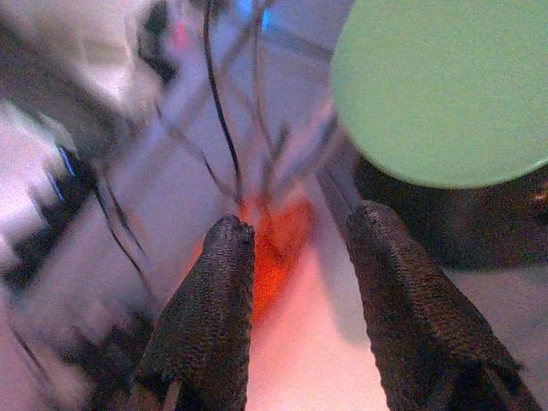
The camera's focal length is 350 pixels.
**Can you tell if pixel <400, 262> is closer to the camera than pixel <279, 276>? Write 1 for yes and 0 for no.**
1

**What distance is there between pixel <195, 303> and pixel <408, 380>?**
Roughly 1.7 inches in a straight line.

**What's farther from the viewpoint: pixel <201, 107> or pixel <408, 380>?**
Pixel <201, 107>.

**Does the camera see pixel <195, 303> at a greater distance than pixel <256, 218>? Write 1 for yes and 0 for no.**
0

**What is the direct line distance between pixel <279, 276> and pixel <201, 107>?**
Approximately 11.4 inches.

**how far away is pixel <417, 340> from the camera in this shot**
2.4 inches, roughly.

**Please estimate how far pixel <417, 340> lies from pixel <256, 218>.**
That's roughly 16.2 inches.

